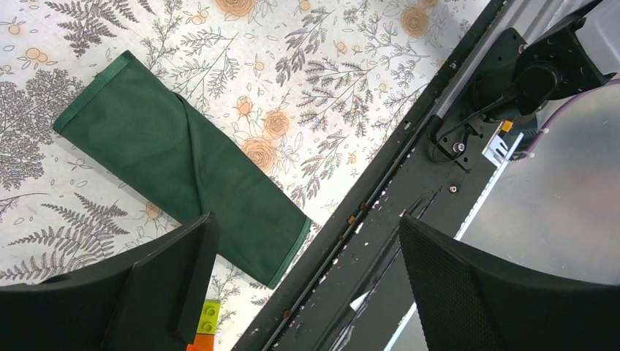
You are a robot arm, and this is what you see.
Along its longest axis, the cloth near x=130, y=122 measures 0.238 m.
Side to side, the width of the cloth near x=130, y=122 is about 0.094 m.
